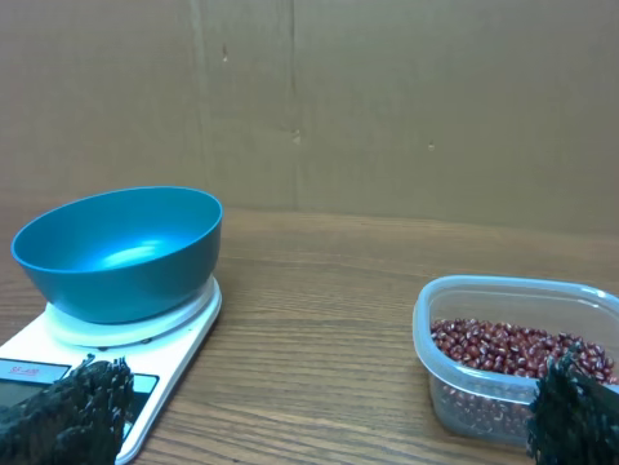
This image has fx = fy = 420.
Q1. What's the along-axis gap between the gripper tips and the bowl seen at (x=124, y=226)? Round it. Say it as you would aloud.
A1. Thirty-two centimetres

Q2. Which way should the end effector shift to line up with the bowl seen at (x=124, y=226), left or right?
A2. Left

Q3. Is the scale seen at (x=157, y=341) less than 13 centimetres away from the gripper tips or not? Answer yes or no.
A3. No

